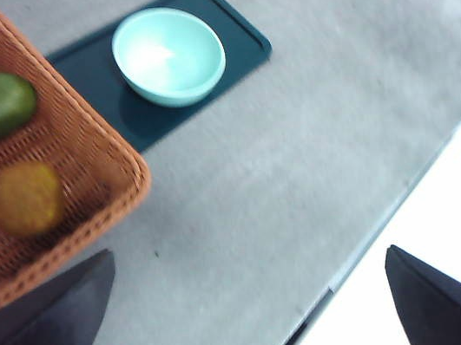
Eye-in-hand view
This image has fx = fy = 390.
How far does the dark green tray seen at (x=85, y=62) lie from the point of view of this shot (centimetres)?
Somewhere near 48 cm.

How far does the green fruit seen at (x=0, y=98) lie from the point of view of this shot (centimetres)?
Somewhere near 37 cm.

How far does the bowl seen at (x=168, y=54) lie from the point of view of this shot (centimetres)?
Somewhere near 50 cm.

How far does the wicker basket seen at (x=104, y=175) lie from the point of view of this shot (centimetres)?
Somewhere near 40 cm.

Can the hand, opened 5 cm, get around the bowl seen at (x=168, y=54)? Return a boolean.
false

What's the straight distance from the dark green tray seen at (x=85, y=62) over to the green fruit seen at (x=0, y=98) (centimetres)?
Somewhere around 13 cm.

